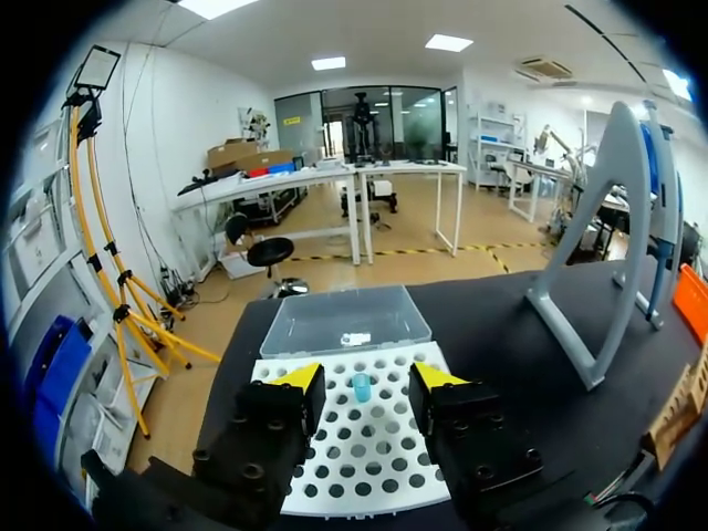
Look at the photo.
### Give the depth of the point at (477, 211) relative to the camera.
280.0 centimeters

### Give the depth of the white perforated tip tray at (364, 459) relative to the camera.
9.2 centimeters

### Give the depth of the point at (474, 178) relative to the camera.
397.6 centimeters

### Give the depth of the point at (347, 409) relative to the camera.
11.7 centimeters

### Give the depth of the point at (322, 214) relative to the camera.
304.7 centimeters

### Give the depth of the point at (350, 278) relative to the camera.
173.3 centimeters

